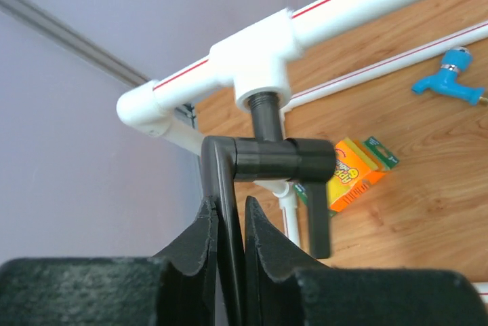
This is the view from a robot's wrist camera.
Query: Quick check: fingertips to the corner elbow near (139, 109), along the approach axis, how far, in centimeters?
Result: 11.6
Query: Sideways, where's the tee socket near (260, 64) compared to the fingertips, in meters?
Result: right: 0.016
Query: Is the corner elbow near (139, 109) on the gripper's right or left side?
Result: left
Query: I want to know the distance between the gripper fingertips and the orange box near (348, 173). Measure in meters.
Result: 0.360
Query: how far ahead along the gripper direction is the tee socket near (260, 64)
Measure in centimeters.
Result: 9.3
